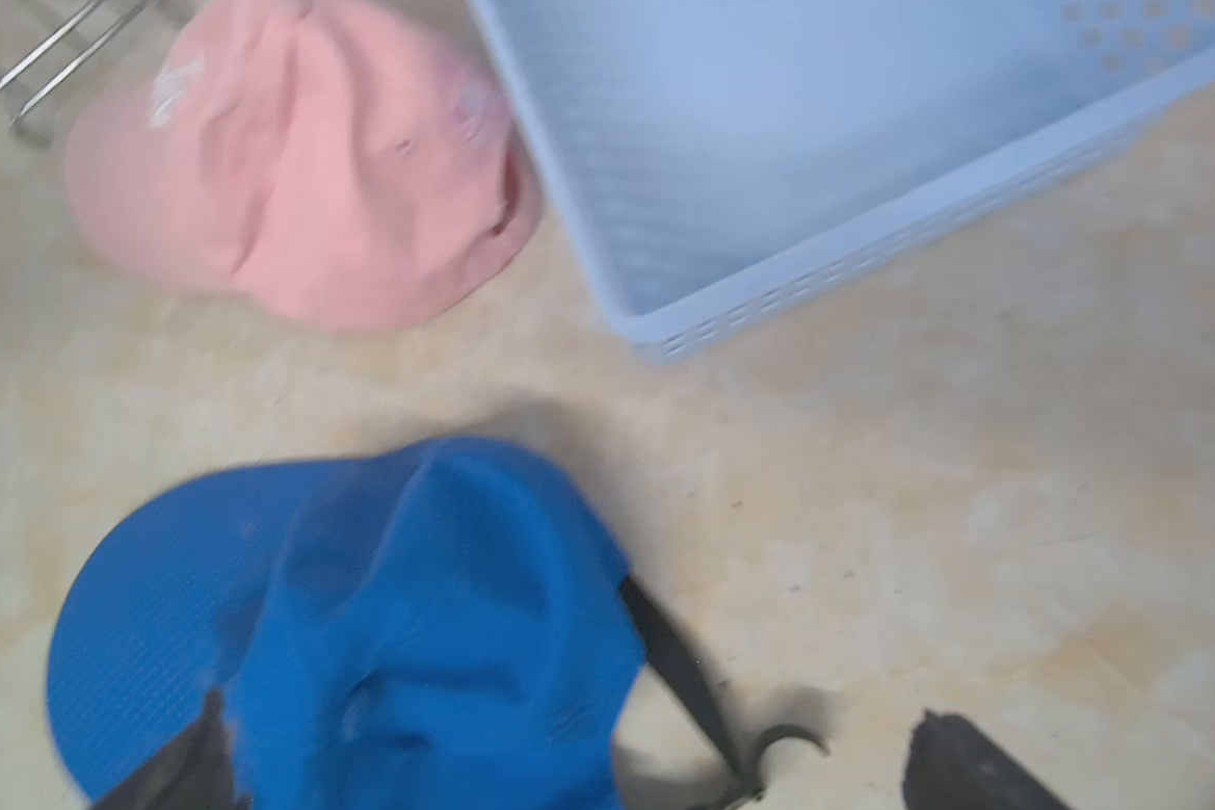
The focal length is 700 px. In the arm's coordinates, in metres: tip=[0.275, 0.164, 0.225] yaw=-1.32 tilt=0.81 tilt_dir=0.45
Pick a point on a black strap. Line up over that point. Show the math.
Black strap: at (667, 656)
Spot straight below the gripper: (687, 630)
Offset right in the picture ≈ -0.009 m
Offset up in the picture ≈ -0.009 m
Picture right, in the arm's axes = (cos(yaw), sin(yaw)) = (cos(-1.32), sin(-1.32)) = (0.248, -0.969)
Picture up, in the arm's axes = (-sin(yaw), cos(yaw)) = (0.969, 0.248)
Move = offset right × picture right + offset up × picture up = -0.009 × (0.248, -0.969) + (-0.009) × (0.969, 0.248) = (-0.011, 0.006) m
Goal = tip + move = (0.275, 0.164) + (-0.011, 0.006) = (0.264, 0.170) m
Length of the move = √((-0.011)² + 0.006²) = 0.013 m
Lined up already (within 0.02 m)? 0.013 < 0.02, so yes
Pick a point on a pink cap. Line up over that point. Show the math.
Pink cap: at (314, 175)
Spot straight below the gripper: (687, 630)
Offset right in the picture ≈ -0.150 m
Offset up in the picture ≈ 0.173 m
Picture right, in the arm's axes = (cos(yaw), sin(yaw)) = (cos(-1.32), sin(-1.32)) = (0.248, -0.969)
Picture up, in the arm's axes = (-sin(yaw), cos(yaw)) = (0.969, 0.248)
Move = offset right × picture right + offset up × picture up = -0.150 × (0.248, -0.969) + 0.173 × (0.969, 0.248) = (0.130, 0.188) m
Goal = tip + move = (0.275, 0.164) + (0.130, 0.188) = (0.405, 0.352) m
Length of the move = √(0.130² + 0.188²) = 0.229 m
Lined up already (within 0.02 m)? 0.229 ≥ 0.02, so no
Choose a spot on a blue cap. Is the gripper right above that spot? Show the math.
Blue cap: at (390, 599)
Spot straight below the gripper: (687, 630)
Offset right in the picture ≈ -0.091 m
Offset up in the picture ≈ 0.012 m
Picture right, in the arm's axes = (cos(yaw), sin(yaw)) = (cos(-1.32), sin(-1.32)) = (0.248, -0.969)
Picture up, in the arm's axes = (-sin(yaw), cos(yaw)) = (0.969, 0.248)
Move = offset right × picture right + offset up × picture up = -0.091 × (0.248, -0.969) + 0.012 × (0.969, 0.248) = (-0.011, 0.091) m
Goal = tip + move = (0.275, 0.164) + (-0.011, 0.091) = (0.264, 0.255) m
Length of the move = √((-0.011)² + 0.091²) = 0.092 m
Lined up (within 0.02 m)? 0.092 ≥ 0.02, so no
